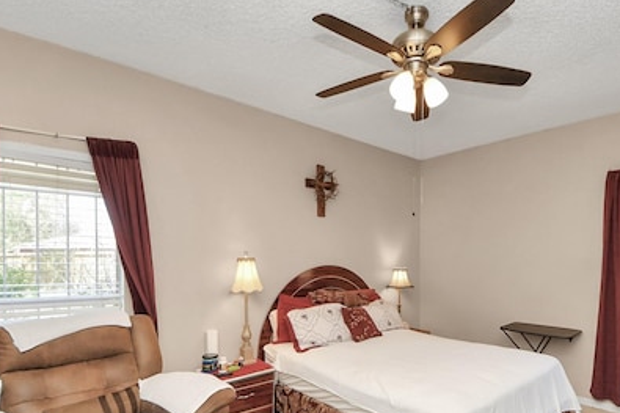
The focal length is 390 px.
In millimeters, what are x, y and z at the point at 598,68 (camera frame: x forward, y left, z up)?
(2563, -2014, 958)

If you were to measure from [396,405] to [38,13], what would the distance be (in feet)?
9.75

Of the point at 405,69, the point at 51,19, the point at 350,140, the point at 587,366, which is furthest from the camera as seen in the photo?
the point at 350,140

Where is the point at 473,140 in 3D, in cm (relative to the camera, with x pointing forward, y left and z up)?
(426, -185, 73)

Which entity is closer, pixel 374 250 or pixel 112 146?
pixel 112 146

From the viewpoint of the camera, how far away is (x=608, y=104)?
314cm

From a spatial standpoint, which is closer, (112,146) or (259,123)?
(112,146)

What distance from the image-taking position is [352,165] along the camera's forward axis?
4445 mm

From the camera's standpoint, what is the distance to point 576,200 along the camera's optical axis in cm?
352

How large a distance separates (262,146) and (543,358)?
116 inches

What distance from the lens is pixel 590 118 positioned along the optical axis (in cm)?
346

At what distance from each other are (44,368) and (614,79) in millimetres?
4142

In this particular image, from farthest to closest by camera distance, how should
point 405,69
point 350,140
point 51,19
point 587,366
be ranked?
point 350,140 > point 587,366 > point 51,19 > point 405,69

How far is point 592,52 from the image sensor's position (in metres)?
2.38

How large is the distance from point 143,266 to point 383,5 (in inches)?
90.9

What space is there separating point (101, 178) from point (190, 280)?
3.16 feet

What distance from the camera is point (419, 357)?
9.20ft

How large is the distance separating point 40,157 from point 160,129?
2.54ft

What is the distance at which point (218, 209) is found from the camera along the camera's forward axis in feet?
11.4

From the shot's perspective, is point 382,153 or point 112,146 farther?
point 382,153

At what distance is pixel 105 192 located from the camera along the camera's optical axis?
2.90 metres

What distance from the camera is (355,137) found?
443 centimetres

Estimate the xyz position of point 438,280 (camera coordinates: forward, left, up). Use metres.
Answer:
(4.76, -1.66, -0.94)
